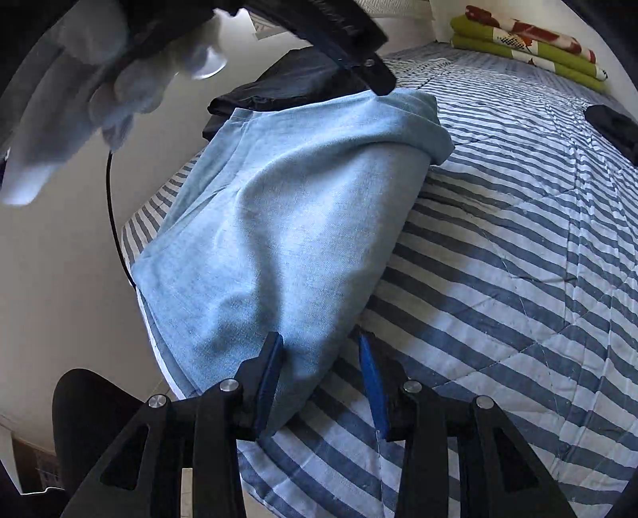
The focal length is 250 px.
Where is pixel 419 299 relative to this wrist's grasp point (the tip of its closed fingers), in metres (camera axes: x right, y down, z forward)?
(0.059, -0.024, 0.009)

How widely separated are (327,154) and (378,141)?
3.5 centimetres

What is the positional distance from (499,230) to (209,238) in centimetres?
22.1

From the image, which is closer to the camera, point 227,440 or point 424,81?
point 227,440

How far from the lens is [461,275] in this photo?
0.134 metres

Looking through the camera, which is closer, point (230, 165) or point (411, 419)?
point (411, 419)

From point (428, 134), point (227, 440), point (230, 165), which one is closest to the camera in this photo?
point (227, 440)

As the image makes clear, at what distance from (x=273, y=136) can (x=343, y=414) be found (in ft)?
0.762

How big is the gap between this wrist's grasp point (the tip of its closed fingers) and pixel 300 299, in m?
0.027

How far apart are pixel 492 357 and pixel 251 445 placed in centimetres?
15.0

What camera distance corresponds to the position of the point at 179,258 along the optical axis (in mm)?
195

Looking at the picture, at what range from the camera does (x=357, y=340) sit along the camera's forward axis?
0.140 metres

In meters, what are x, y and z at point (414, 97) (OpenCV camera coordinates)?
(0.074, -0.139, 0.144)

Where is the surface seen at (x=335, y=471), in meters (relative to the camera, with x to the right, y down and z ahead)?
(0.009, 0.105, 0.104)

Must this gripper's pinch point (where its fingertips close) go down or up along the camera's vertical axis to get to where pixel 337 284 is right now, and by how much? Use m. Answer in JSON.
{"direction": "up", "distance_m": 0.033}

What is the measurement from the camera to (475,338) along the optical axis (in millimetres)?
114

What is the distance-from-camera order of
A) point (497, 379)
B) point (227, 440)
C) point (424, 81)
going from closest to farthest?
point (227, 440) → point (497, 379) → point (424, 81)

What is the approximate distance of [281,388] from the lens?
116mm

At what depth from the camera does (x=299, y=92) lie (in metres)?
0.296

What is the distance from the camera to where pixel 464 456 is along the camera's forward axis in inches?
2.26

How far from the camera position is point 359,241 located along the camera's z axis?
0.414ft

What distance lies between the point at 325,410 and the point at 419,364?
0.057 meters

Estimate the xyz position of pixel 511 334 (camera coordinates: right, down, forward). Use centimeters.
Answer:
(10.8, 3.2, 10.5)

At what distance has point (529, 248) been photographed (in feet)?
0.396

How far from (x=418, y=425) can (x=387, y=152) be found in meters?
0.146

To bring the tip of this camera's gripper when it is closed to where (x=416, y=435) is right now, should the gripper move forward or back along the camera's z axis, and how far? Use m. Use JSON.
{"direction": "back", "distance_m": 0.070}
